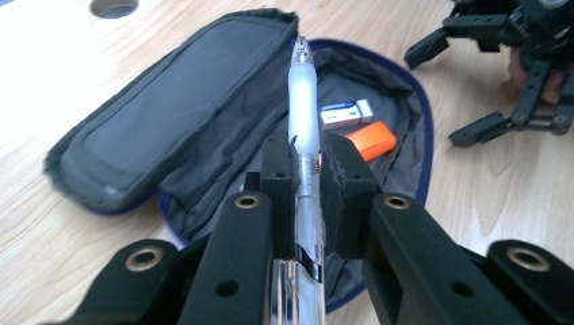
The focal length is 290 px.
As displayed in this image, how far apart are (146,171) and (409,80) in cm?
20.3

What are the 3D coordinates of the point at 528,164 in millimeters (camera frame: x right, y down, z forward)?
(206, 1, 249)

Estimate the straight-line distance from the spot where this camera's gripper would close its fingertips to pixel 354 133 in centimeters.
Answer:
12.0

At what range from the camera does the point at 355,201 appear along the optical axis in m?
0.083

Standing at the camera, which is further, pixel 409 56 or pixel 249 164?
pixel 409 56

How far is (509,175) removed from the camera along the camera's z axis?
242 mm

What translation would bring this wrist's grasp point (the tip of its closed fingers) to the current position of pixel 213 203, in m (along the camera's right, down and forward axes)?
(-0.061, 0.026, 0.091)

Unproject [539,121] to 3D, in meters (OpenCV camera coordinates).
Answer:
(0.185, -0.030, 0.213)

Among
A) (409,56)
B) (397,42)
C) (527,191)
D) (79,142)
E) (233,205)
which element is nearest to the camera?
(233,205)

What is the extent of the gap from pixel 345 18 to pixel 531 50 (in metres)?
0.182

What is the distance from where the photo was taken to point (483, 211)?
0.739 feet

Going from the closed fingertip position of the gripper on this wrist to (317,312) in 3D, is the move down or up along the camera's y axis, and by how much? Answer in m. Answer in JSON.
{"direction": "down", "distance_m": 0.040}

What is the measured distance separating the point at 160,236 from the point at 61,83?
17.6 cm

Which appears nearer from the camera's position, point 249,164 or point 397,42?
point 249,164

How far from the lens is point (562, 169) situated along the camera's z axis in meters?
0.247

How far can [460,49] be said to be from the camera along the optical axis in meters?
0.320

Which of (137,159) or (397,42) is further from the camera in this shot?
(397,42)

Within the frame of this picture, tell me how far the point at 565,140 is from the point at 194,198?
1.062 ft

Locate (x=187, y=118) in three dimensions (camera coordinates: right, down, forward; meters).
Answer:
(-0.070, -0.031, 0.205)

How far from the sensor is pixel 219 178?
0.214 m

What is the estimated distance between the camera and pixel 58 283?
0.180 meters

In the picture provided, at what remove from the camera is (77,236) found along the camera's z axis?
19.5 cm

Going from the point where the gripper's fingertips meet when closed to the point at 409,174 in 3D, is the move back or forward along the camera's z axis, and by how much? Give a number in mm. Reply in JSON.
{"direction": "forward", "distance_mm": 102}

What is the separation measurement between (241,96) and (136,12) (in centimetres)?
19.3

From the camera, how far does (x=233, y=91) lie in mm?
213

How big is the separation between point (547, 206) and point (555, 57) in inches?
4.44

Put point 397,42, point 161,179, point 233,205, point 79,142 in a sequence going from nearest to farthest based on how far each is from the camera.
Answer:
point 233,205
point 161,179
point 79,142
point 397,42
